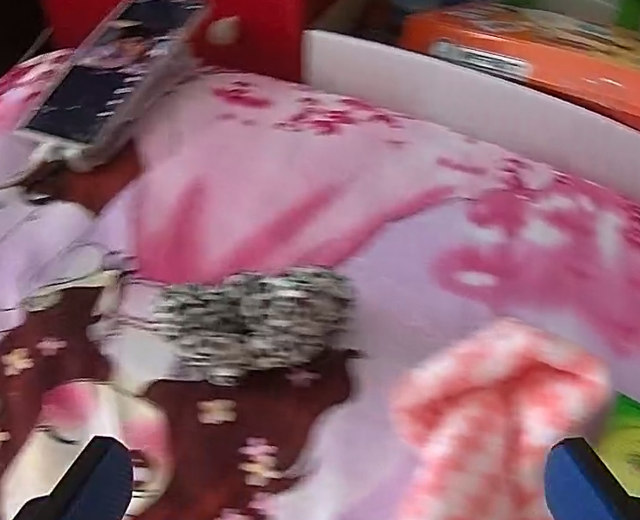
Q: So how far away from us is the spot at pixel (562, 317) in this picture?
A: 10.7 in.
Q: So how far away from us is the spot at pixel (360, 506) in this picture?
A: 8.0 in.
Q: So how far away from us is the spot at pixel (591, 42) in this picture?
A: 14.9 in.
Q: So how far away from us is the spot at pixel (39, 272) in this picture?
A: 10.3 in.
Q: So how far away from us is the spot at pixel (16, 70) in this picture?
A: 15.6 in.
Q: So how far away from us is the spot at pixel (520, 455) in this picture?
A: 7.2 in.
